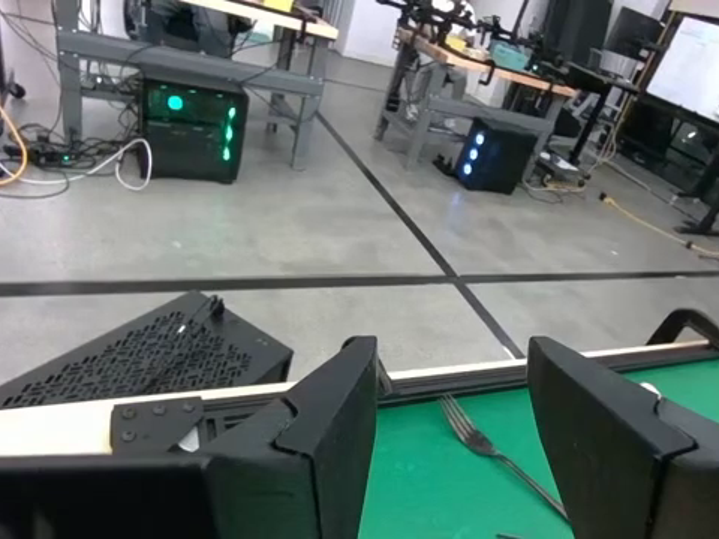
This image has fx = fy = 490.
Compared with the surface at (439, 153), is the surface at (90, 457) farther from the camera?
Nope.
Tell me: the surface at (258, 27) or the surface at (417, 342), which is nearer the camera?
surface at (417, 342)
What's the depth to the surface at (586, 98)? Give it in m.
4.13
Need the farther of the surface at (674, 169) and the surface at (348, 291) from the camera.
surface at (674, 169)
